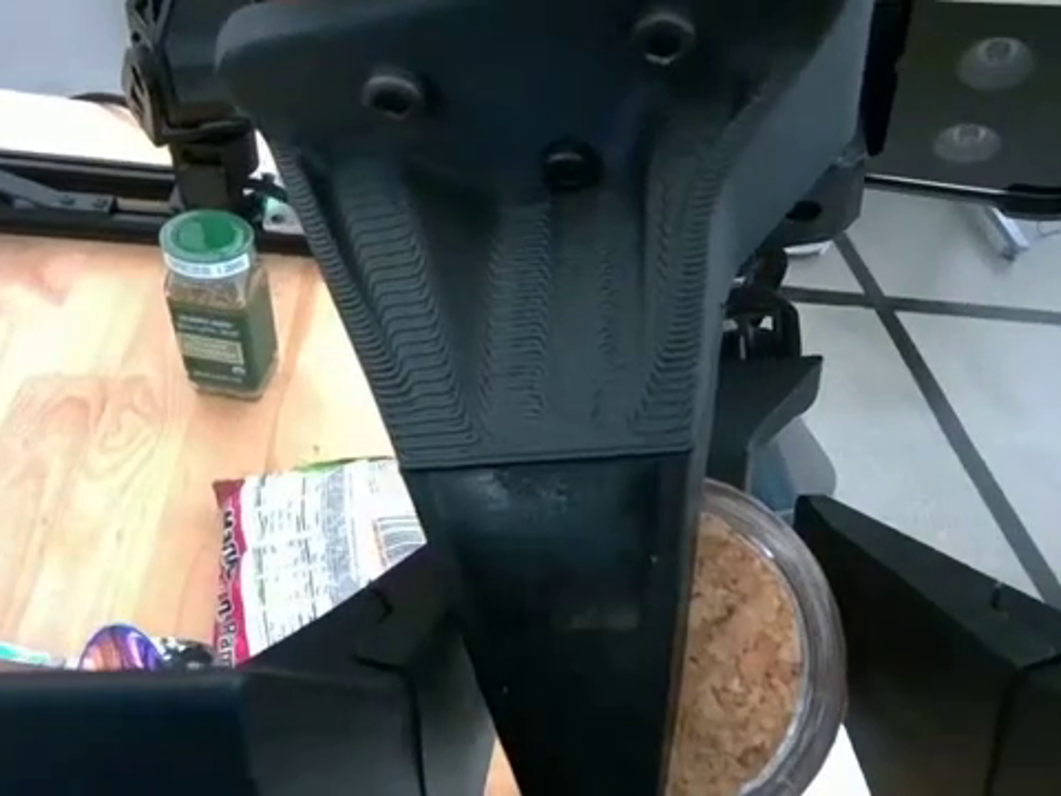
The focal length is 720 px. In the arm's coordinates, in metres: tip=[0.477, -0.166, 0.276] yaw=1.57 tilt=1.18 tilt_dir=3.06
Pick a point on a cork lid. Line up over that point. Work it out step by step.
Cork lid: pixel (759, 642)
Spot straight below the gripper: (653, 525)
Offset right in the image ≈ 0.007 m
Offset up in the image ≈ -0.026 m
Image right, in the arm's axes = (cos(yaw), sin(yaw)) = (cos(1.57), sin(1.57)) = (0.001, 1.000)
Image up, in the arm's axes = (-sin(yaw), cos(yaw)) = (-1.000, 0.001)
Move = offset right · image right + offset up · image up = 0.007 · (0.001, 1.000) + (-0.026) · (-1.000, 0.001) = (0.026, 0.007) m
Target = tip + move = (0.477, -0.166) + (0.026, 0.007) = (0.503, -0.159) m
Length of the move = √(0.026² + 0.007²) = 0.027 m
Lined up already (within 0.02 m)? 0.027 ≥ 0.02, so no
